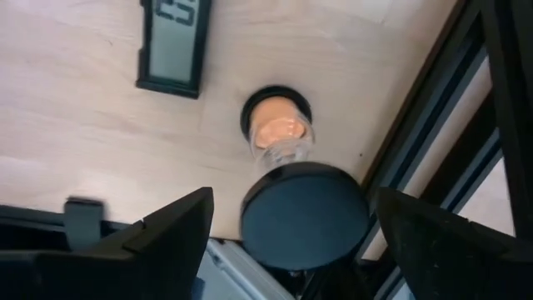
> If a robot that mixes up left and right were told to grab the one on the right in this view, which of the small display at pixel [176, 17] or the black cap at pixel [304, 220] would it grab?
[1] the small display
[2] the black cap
[1] the small display
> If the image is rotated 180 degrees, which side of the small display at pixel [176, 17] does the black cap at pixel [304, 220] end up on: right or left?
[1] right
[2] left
[2] left
